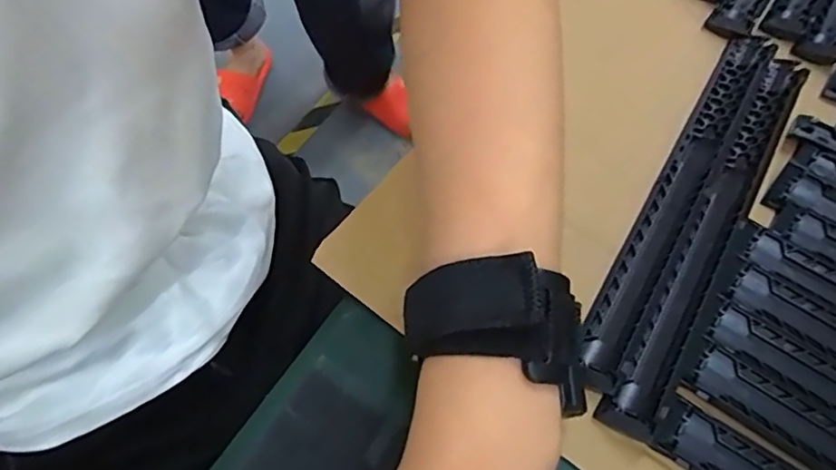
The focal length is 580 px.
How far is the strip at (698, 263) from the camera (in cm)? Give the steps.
Edge pixels: (779, 65), (615, 429)
Actual span ≈ 19.6 cm
Apparent span = √((779 - 615)² + (429 - 65)²) = 399 px
Depth = focal length · actual span / apparent span = 580 · 19.6 / 399 = 28.5 cm
